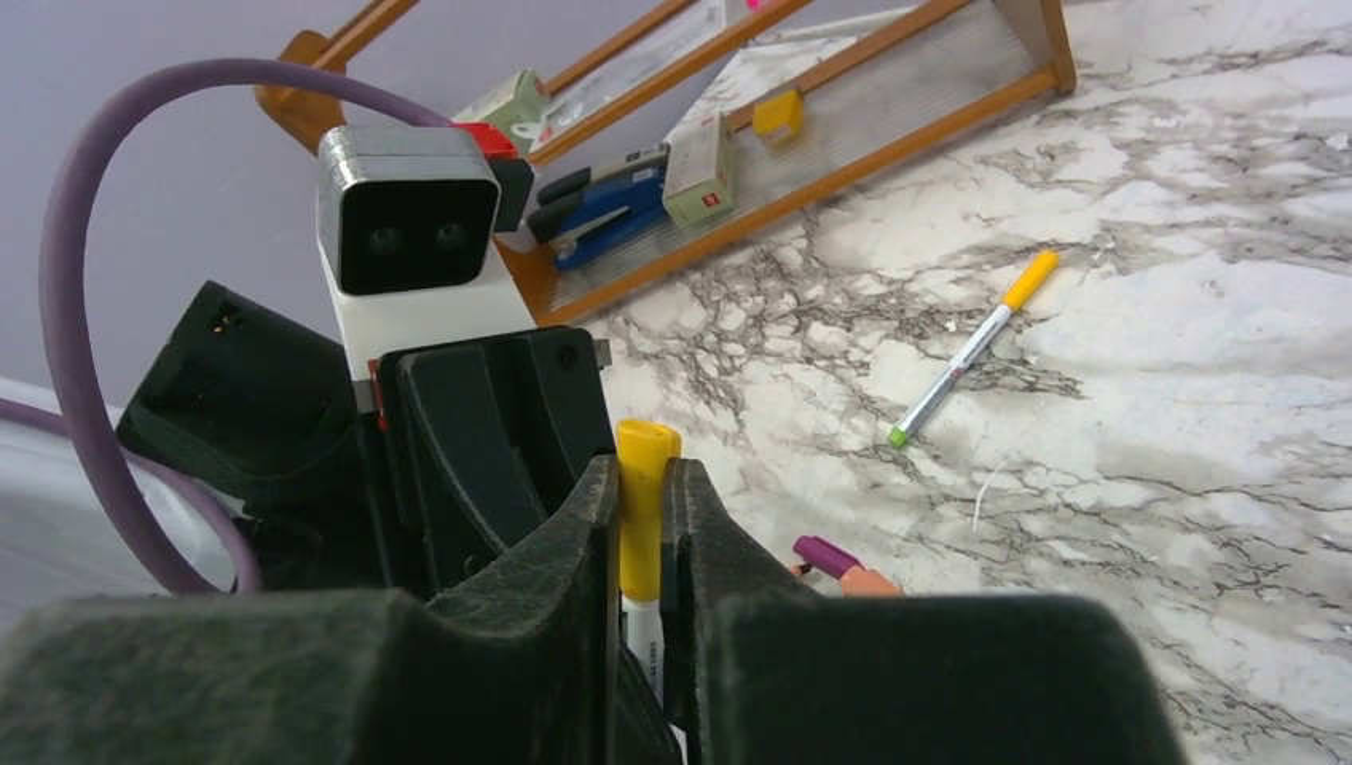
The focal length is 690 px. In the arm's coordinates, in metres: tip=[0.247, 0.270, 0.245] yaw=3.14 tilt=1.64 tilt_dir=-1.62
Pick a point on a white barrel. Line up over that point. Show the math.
White barrel: pixel (641, 631)
Going straight down, the gripper lands at: (649, 472)
Offset right in the image ≈ -0.019 m
Offset up in the image ≈ -0.021 m
Image right, in the arm's axes = (cos(yaw), sin(yaw)) = (cos(3.14), sin(3.14)) = (-1.000, 0.002)
Image up, in the arm's axes = (-sin(yaw), cos(yaw)) = (-0.002, -1.000)
Move = offset right * image right + offset up * image up = -0.019 * (-1.000, 0.002) + (-0.021) * (-0.002, -1.000) = (0.019, 0.021) m
Goal = tip + move = (0.247, 0.270) + (0.019, 0.021) = (0.266, 0.291) m
Distance to move = sqrt(0.019^2 + 0.021^2) = 0.028 m
Lined up before the move (within 0.02 m)? 0.028 >= 0.02, so no
